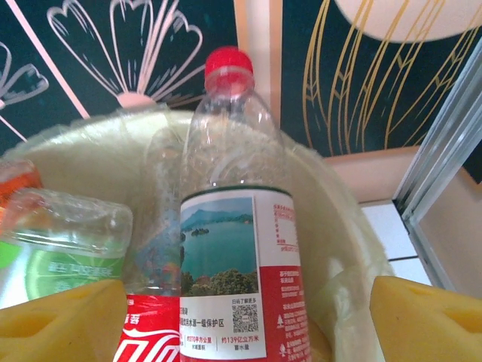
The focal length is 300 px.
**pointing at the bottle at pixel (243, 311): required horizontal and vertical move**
left: 0.0 inches, down: 1.1 inches

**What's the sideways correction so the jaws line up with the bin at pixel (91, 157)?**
left: 4.8 inches

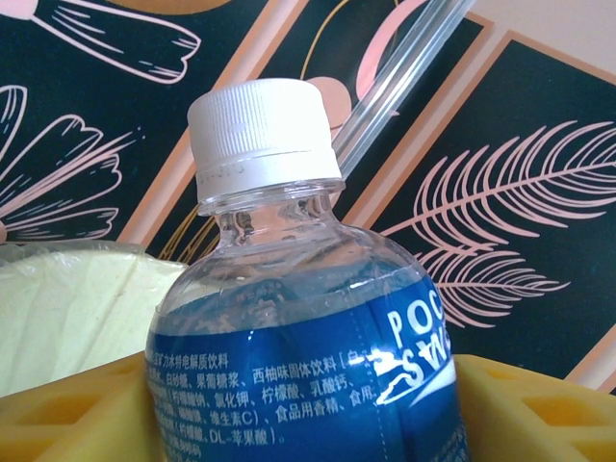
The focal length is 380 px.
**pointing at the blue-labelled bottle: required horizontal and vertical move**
left: 0.1 inches, up: 1.3 inches

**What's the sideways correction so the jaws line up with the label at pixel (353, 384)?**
right: 0.2 inches

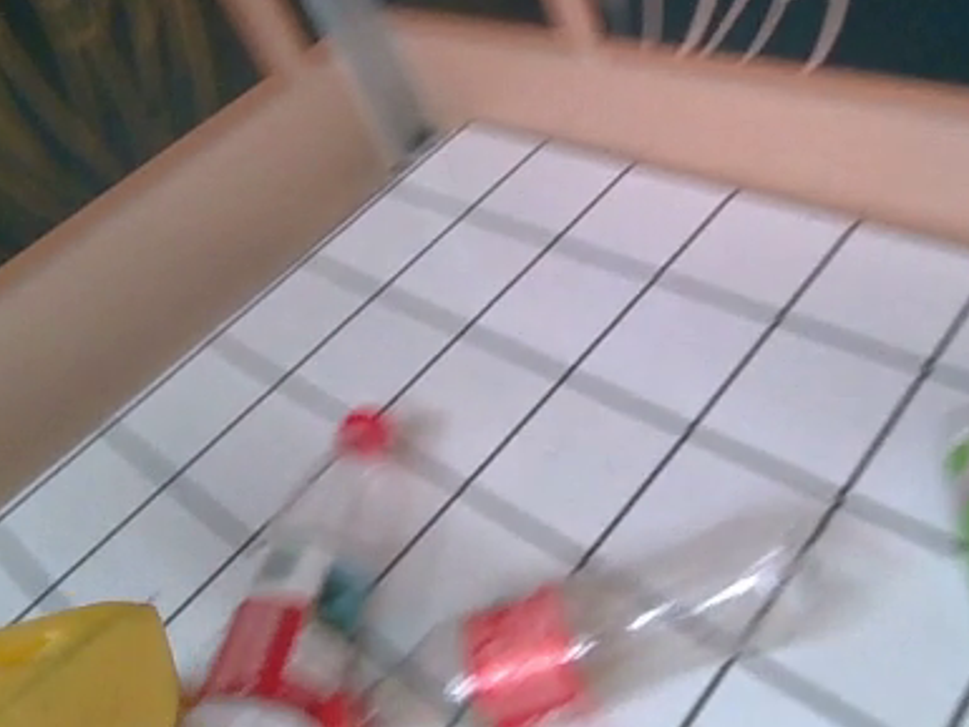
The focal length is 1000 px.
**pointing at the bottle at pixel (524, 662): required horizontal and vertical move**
left: 1.4 inches, down: 10.7 inches

